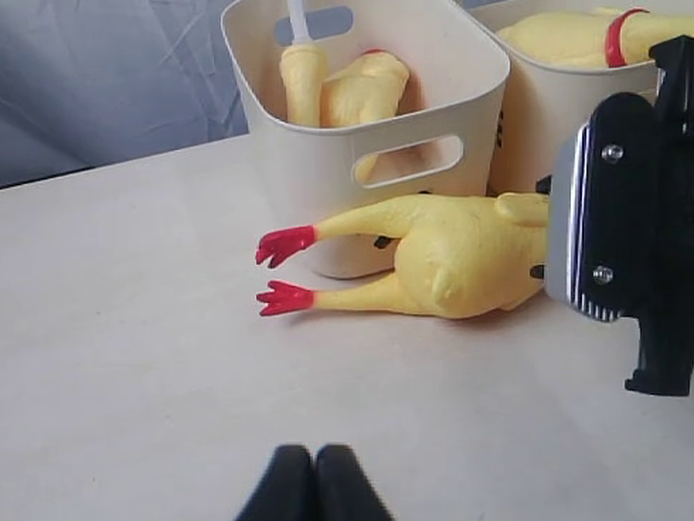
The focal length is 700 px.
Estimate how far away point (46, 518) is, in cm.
42.9
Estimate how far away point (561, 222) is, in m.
0.253
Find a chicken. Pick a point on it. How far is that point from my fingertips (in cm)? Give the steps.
Where the fingertips would meet: at (318, 493), depth: about 12.0 cm
Chicken: at (469, 251), depth: about 45.0 cm
Forward = object depth - fingertip depth = 45.0 - 12.0 = 33.0 cm
Right of the fingertips: about 10.2 cm
Down from the fingertips: about -6.8 cm
Straight-line distance = sqrt(forward^2 + right^2 + down^2) = sqrt(33.0^2 + 10.2^2 + (-6.8)^2) = 35.2 cm
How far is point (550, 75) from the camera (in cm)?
47.8
